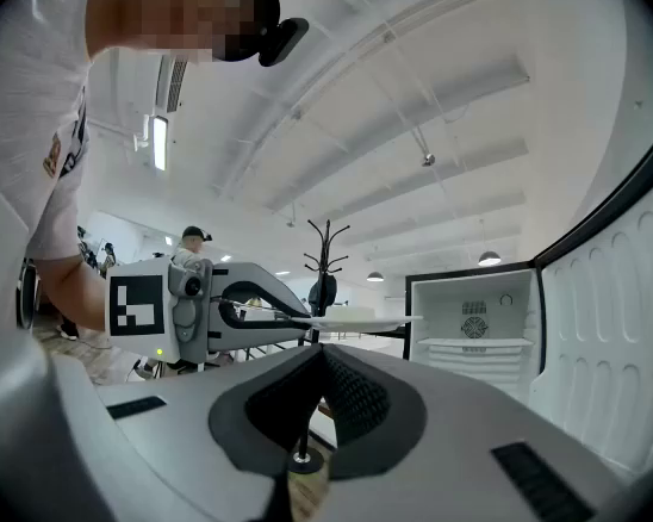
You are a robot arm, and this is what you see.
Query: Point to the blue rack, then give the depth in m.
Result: I don't see any blue rack in this image.
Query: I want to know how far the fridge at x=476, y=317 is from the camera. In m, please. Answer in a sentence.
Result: From the viewpoint of this photo, the fridge at x=476, y=317 is 0.64 metres away.
